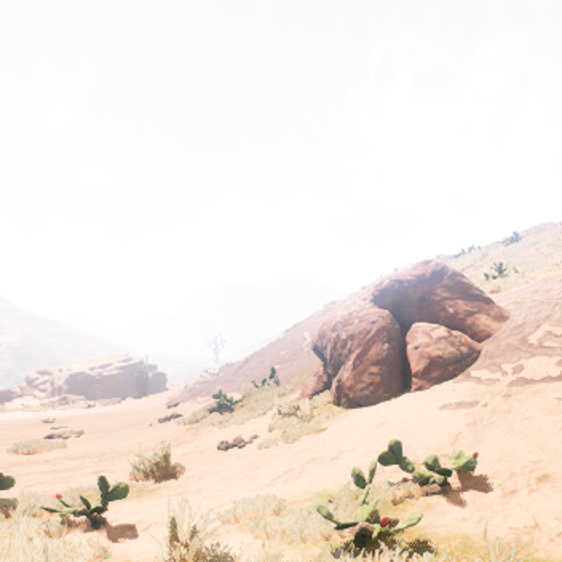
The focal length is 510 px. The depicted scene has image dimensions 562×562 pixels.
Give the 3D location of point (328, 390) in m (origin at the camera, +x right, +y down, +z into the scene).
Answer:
(0.96, 2.21, 9.87)

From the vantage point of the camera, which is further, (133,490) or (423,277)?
(423,277)

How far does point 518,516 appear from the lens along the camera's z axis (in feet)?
10.4

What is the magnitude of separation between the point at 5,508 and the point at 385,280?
7.35 metres

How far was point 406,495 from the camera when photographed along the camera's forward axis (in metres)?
3.93

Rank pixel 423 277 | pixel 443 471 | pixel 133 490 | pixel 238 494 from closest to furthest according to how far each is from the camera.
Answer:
pixel 443 471, pixel 238 494, pixel 133 490, pixel 423 277

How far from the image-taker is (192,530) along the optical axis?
9.55 ft

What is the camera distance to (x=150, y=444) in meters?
9.68

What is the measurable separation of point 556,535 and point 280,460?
3.88m

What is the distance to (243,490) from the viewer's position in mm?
5029

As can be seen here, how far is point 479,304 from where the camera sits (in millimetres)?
9626

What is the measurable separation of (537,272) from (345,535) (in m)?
11.4

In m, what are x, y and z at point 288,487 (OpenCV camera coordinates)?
(0.08, 2.10, 4.89)

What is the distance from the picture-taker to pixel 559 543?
269 centimetres

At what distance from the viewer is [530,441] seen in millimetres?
4773

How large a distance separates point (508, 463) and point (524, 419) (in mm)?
1332

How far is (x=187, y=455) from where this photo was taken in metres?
7.68

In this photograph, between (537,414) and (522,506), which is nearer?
(522,506)

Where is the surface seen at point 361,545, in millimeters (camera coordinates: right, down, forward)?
(528, 1738, 3081)

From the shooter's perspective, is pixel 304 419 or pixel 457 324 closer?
pixel 304 419

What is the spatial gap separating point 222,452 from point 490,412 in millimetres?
3952

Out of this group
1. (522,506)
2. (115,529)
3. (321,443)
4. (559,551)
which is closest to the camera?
(559,551)

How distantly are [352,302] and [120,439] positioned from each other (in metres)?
5.93
